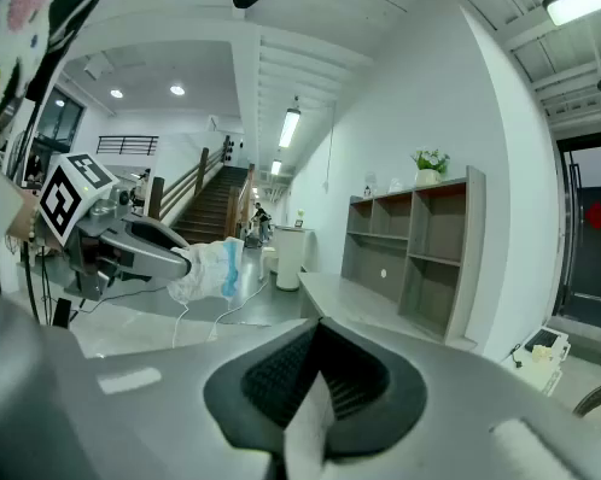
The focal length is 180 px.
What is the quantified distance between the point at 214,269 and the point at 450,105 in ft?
3.619

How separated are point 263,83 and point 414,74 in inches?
82.74

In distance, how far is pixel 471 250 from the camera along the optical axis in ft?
1.475

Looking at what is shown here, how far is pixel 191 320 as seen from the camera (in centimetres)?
120.8

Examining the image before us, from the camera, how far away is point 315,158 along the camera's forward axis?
2838mm

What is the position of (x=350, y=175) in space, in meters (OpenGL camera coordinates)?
(0.467, 0.608, -1.598)

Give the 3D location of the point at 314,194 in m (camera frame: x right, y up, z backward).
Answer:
(0.207, 0.694, -2.715)

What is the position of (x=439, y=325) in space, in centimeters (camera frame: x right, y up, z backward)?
(57.0, -36.9, -60.0)

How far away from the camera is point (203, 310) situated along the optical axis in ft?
4.539

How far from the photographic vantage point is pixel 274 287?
2235 mm

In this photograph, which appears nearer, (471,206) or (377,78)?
(471,206)

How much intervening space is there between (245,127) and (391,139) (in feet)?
9.754

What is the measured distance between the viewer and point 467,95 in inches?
18.08

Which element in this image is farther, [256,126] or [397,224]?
[256,126]

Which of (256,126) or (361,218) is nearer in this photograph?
(361,218)

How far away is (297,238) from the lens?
7.210 ft

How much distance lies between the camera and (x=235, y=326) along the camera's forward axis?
1.228 meters

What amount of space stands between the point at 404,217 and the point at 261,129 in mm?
3475

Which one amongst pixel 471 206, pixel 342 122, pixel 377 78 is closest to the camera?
pixel 471 206

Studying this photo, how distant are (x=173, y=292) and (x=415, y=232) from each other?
2.711 feet

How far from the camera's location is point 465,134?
512 mm

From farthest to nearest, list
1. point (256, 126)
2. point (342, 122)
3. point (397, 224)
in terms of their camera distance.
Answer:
point (256, 126), point (342, 122), point (397, 224)

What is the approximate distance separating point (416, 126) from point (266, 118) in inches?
115.17
